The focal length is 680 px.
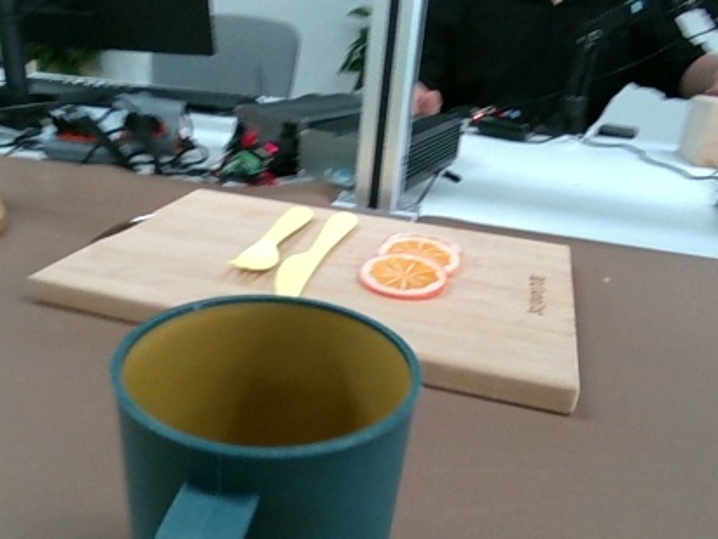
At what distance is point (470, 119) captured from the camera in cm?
125.5

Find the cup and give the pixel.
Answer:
[290, 485]

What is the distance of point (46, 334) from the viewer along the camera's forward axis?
37.6 cm

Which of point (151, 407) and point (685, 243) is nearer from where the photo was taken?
point (151, 407)

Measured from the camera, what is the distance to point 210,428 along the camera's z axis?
0.215 meters

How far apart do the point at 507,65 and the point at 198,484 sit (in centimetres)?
132.0

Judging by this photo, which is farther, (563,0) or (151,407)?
(563,0)

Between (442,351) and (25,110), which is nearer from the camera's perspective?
(442,351)

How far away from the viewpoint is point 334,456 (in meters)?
0.149

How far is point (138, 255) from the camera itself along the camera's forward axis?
0.460 meters

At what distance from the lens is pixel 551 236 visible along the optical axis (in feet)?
2.135

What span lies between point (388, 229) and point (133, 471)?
0.414m

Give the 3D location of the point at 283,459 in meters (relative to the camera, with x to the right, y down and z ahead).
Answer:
(-0.016, 0.042, 0.144)

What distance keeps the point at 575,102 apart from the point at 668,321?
0.849m

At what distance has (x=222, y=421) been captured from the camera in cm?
21.8

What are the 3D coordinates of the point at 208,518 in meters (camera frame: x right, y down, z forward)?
(-0.032, 0.052, 0.136)

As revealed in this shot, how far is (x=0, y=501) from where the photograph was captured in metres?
0.245

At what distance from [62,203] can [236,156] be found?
217mm
